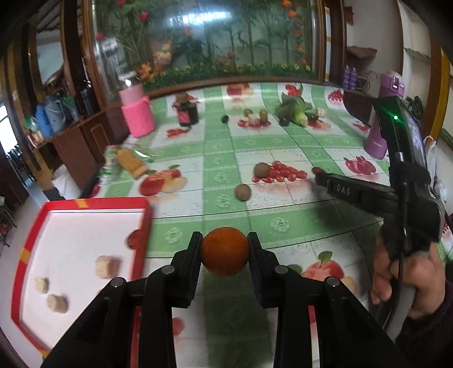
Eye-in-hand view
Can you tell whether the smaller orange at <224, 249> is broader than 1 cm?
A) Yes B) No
A) Yes
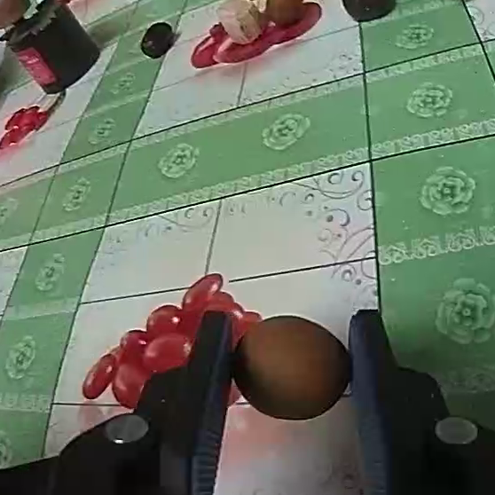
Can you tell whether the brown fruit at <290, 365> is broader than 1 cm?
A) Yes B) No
A) Yes
